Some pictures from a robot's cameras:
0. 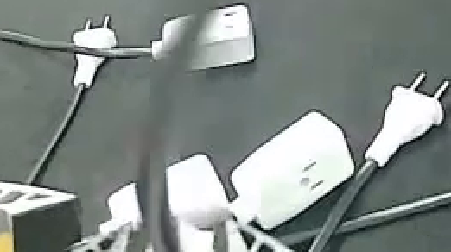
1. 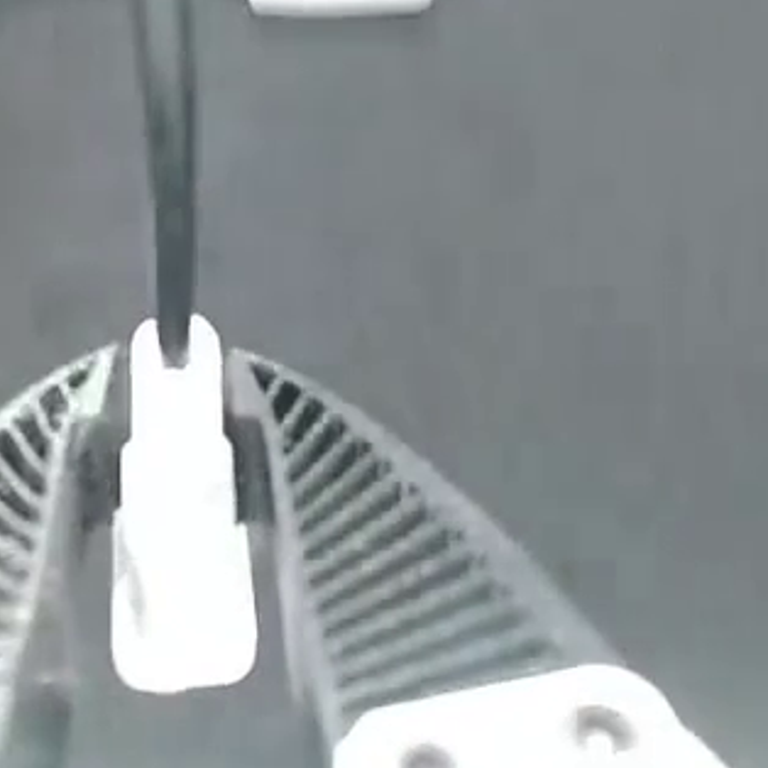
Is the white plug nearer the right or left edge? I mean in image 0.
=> right
